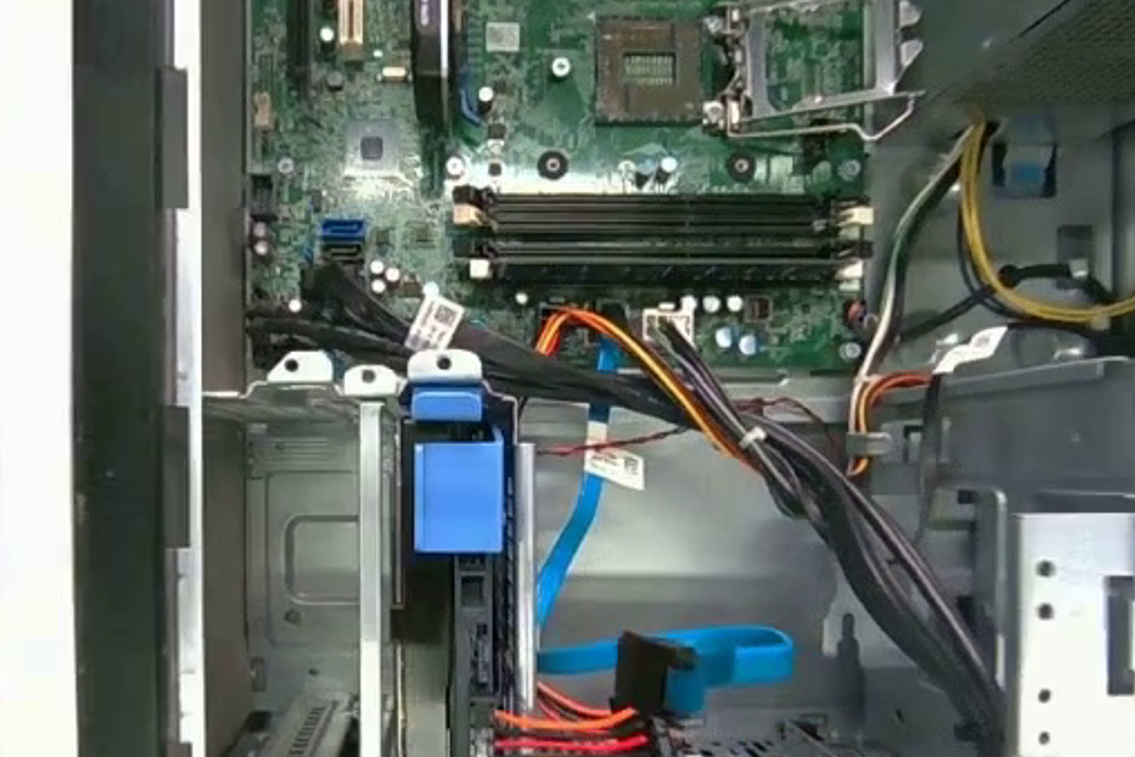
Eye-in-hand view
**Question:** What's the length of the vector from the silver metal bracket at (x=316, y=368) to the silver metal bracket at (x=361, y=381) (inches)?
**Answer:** Approximately 0.4 inches.

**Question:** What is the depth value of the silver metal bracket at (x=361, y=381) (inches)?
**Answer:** Looks like 8.3 inches.

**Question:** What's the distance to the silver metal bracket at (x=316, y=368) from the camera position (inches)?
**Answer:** It's 8.3 inches away.

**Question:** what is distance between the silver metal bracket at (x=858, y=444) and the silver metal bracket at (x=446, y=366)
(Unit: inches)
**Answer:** Estimated: 7.7 inches.

